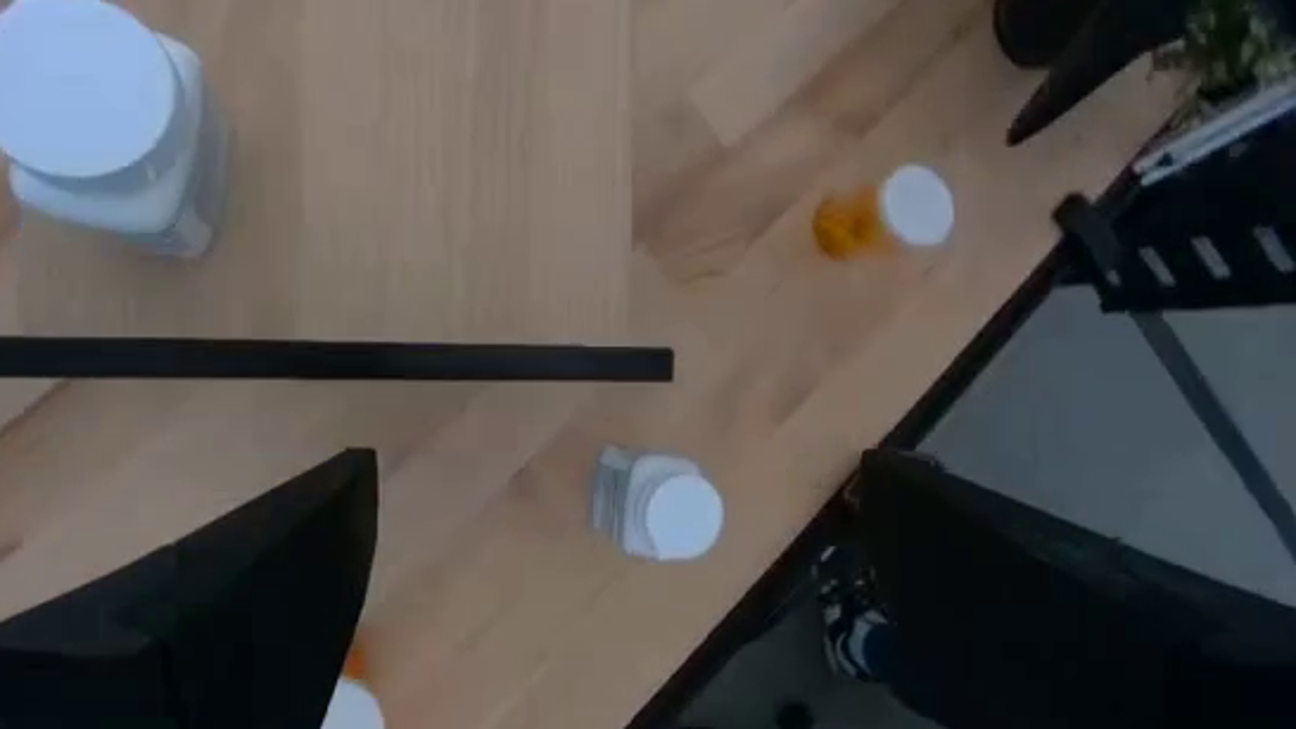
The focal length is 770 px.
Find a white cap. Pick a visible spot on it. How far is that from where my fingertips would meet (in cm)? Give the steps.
Where the fingertips would meet: at (632, 488), depth ~ 11.0 cm
White cap: at (72, 86), depth ~ 15.8 cm
Ahead = object depth - fingertip depth = 15.8 - 11.0 = 4.8 cm
Right of the fingertips ~ -11.2 cm
Down from the fingertips ~ -7.5 cm
Straight-line distance = sqrt(ahead**2 + right**2 + down**2) = sqrt(4.8**2 + (-11.2)**2 + (-7.5)**2) = 14.3 cm
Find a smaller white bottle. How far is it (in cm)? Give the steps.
Position in the image: (658, 504)
Edge pixels: (650, 559), (665, 453)
Apparent size = sqrt((665 - 650)**2 + (559 - 453)**2) = 107 px
Physical size ~ 5.1 cm
Depth = focal length * physical size / apparent size = 770 * 5.1 / 107 = 36.7 cm
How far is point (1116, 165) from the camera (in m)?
0.537
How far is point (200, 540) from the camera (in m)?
0.074
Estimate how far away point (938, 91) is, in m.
0.498
